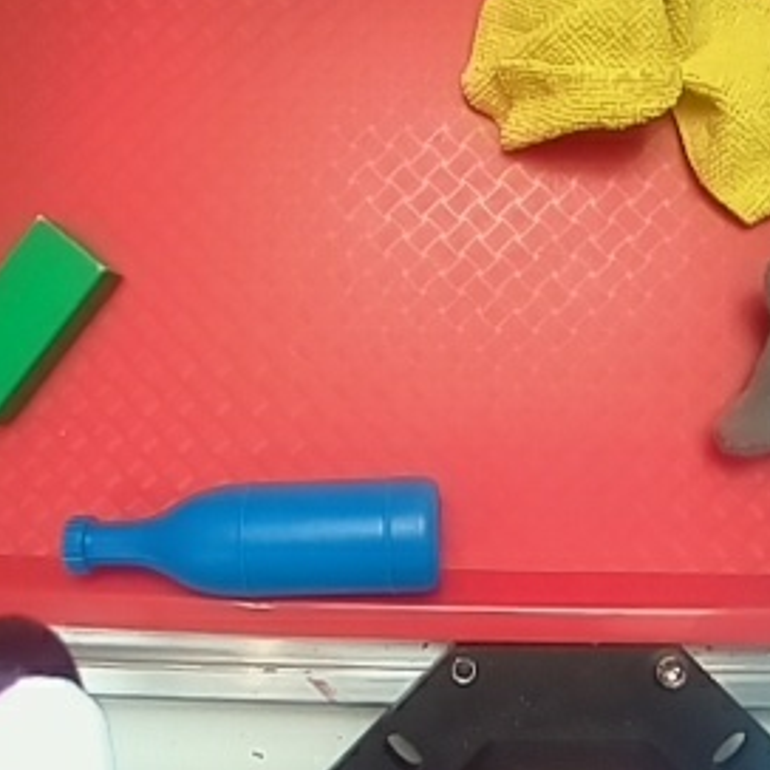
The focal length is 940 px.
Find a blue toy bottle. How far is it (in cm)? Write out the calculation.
Position in the image: (264, 539)
Edges: (63, 550), (439, 536)
Size in the image = √((439 - 63)² + (550 - 536)²) = 376 px
Actual size ≈ 11.4 cm
Distance = focal length · actual size / size in the image = 940 · 11.4 / 376 = 28.5 cm
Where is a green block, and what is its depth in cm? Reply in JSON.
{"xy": [21, 318], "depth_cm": 29.3}
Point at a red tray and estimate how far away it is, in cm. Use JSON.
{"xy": [247, 41], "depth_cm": 31.4}
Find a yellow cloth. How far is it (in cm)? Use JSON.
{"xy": [669, 41], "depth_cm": 26.9}
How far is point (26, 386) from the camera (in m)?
0.296
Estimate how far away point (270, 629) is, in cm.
28.1
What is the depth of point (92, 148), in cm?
31.3
